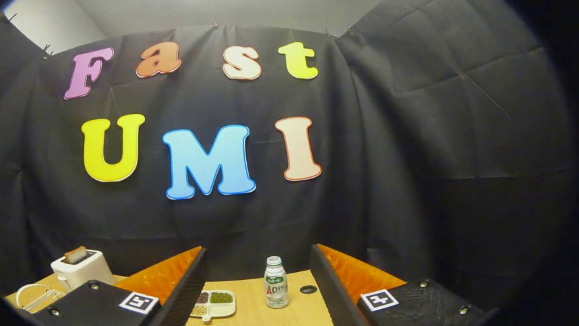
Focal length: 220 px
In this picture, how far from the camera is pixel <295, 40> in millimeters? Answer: 952
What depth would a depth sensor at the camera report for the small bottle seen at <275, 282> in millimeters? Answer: 460
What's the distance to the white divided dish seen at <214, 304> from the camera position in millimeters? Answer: 458
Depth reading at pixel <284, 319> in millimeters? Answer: 421
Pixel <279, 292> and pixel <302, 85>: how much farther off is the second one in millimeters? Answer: 466
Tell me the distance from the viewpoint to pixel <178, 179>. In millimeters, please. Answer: 703
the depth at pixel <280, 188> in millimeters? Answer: 837
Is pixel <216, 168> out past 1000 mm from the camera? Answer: No.
